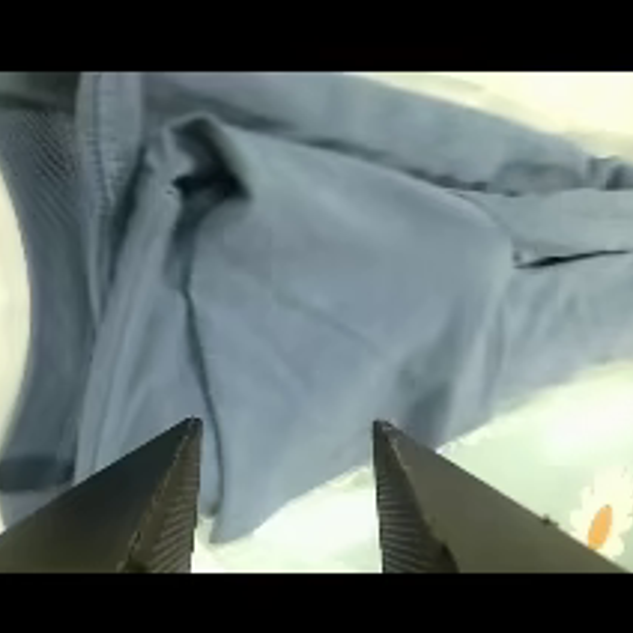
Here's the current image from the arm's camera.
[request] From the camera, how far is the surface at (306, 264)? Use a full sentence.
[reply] The depth of the surface at (306, 264) is 29.5 cm.
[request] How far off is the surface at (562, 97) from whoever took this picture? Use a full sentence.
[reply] Along the camera's viewing axis, the surface at (562, 97) is 40.0 cm out.
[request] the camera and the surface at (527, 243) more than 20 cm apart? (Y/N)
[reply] Y
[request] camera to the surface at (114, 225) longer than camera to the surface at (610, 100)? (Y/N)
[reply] N
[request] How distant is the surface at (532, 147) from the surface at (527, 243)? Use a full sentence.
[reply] The actual distance between the surface at (527, 243) and the surface at (532, 147) is close to 5.1 cm.
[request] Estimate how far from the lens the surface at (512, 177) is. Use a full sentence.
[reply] The surface at (512, 177) sits 37.9 cm from the camera.
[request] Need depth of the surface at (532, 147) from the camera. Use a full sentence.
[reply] From where the picture was taken, the surface at (532, 147) is about 38.2 cm away.
